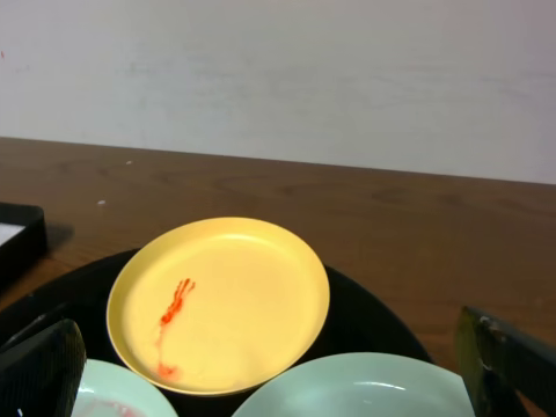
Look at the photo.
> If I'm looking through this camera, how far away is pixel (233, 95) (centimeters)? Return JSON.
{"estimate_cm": 59.8}
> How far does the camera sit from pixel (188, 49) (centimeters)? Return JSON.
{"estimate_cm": 57.9}
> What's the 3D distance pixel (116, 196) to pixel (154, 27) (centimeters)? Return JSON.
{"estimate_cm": 27.4}
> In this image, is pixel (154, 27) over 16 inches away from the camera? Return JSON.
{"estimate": true}
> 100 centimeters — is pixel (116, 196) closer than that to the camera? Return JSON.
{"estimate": true}
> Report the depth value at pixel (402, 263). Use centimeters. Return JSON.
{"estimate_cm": 39.8}
